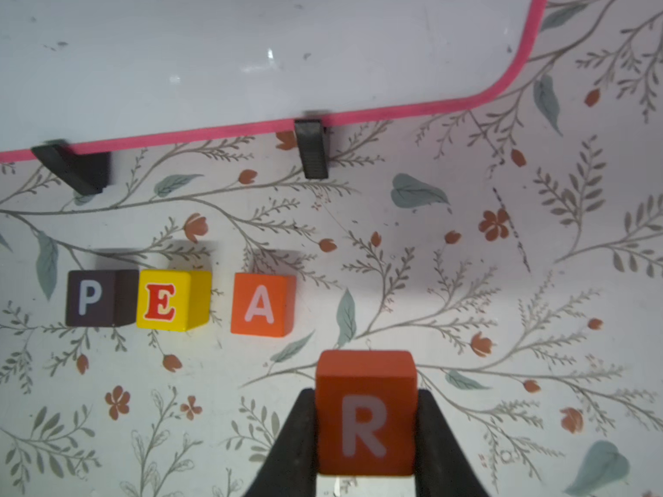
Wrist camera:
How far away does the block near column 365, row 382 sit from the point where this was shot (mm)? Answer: 80 mm
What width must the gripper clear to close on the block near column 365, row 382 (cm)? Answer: 2.7 cm
